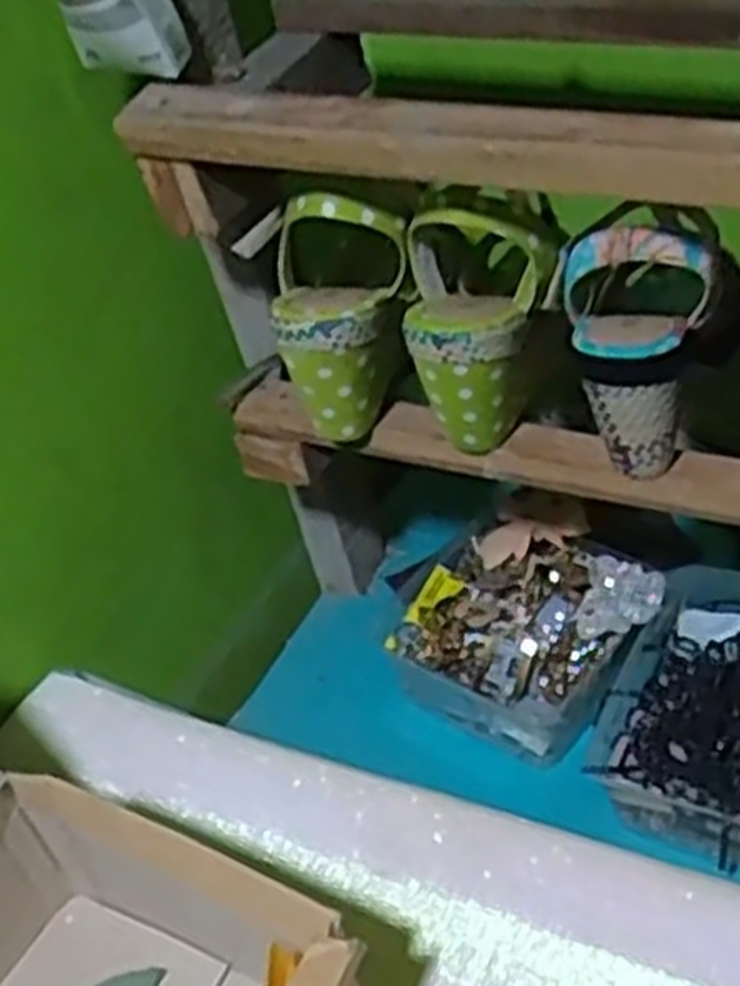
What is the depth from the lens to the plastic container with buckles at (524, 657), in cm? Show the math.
Edge pixels: (391, 579), (609, 687)
Physical size across the view ≈ 17.4 cm
Size in the image = sqrt((609 - 391)^2 + (687 - 579)^2) = 243 px
Focal length ≈ 1170 px
Depth = focal length * physical size / size in the image = 1170 * 17.4 / 243 = 83.8 cm
